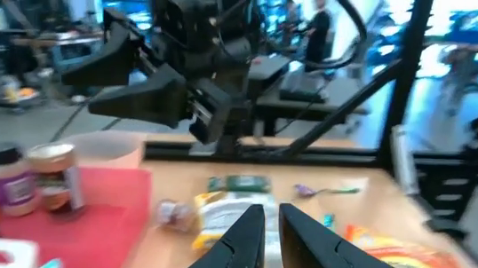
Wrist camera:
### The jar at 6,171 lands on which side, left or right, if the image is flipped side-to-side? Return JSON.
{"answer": "right"}

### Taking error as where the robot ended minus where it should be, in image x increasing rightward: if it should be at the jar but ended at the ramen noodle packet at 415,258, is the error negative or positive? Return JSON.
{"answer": "positive"}

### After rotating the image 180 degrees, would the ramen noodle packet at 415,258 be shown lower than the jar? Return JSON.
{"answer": "no"}

